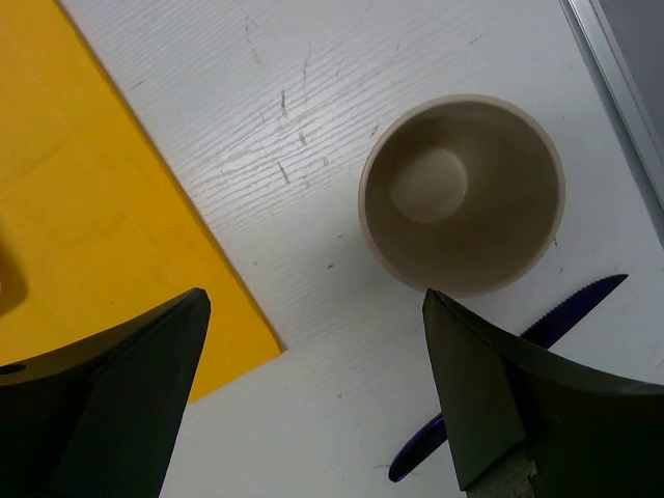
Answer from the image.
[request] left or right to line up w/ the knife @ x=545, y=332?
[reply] Right
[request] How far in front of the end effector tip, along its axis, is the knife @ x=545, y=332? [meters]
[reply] 0.049 meters
